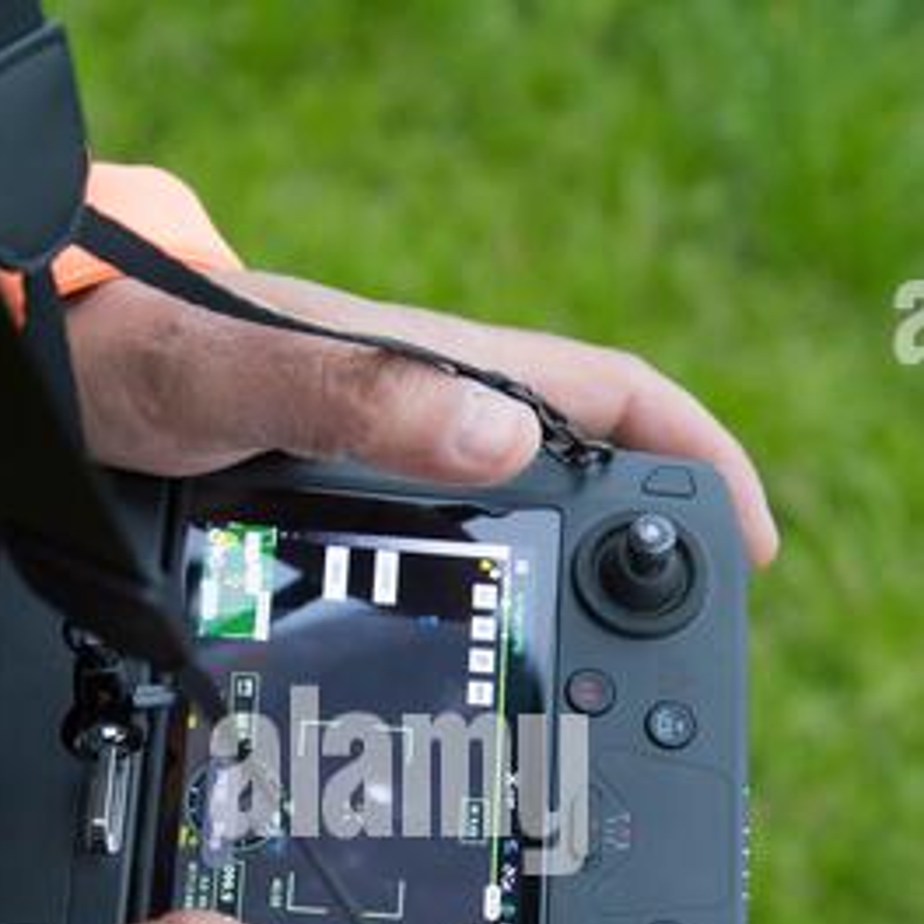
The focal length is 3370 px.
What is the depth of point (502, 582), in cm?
72.3
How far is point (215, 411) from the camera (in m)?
0.69
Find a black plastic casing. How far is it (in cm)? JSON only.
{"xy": [600, 908], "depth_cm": 70.7}
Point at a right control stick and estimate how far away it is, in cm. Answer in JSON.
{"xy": [645, 565], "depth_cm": 71.8}
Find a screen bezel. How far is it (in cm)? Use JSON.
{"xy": [537, 659], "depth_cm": 72.0}
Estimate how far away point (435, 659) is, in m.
0.72
